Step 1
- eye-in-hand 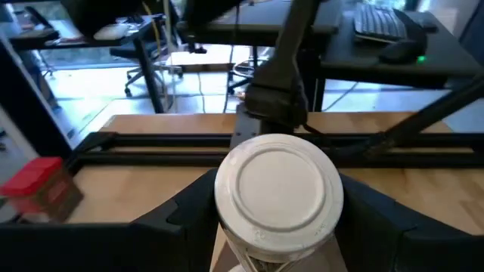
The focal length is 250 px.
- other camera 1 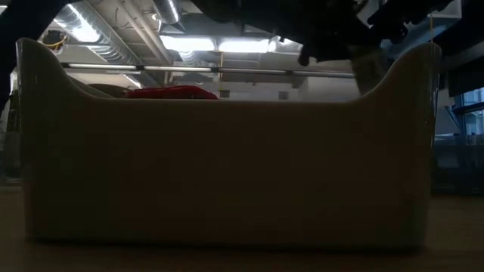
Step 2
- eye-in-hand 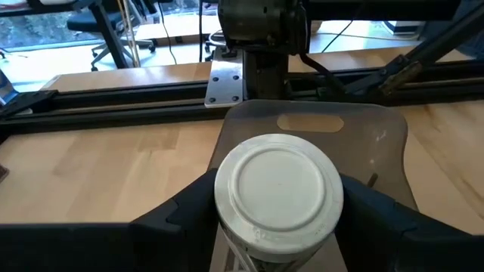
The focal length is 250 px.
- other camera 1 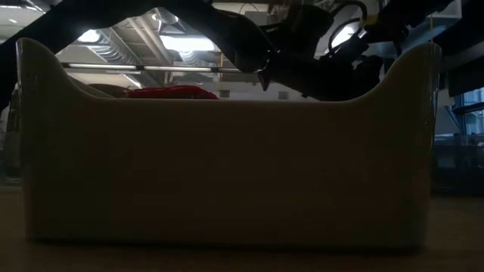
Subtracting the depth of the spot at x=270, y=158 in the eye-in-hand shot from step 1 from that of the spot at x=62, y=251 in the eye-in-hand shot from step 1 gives -0.052 m.
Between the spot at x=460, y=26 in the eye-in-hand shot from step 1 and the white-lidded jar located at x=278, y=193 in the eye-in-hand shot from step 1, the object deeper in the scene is the spot at x=460, y=26 in the eye-in-hand shot from step 1.
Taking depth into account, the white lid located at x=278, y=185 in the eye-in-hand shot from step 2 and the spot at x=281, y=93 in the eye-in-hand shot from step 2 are 0.237 m apart.
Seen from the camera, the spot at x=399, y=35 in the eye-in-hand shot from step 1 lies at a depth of 0.654 m.
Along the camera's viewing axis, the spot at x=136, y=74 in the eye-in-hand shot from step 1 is 2.988 m out.
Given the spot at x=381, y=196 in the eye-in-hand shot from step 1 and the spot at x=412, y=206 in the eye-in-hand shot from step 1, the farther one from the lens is the spot at x=412, y=206 in the eye-in-hand shot from step 1.
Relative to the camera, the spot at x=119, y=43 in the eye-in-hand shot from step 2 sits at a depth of 1.865 m.
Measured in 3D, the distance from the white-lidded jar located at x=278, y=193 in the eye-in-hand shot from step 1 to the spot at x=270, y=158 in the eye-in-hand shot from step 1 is 0.013 m.
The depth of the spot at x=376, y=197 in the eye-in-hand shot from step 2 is 0.076 m.
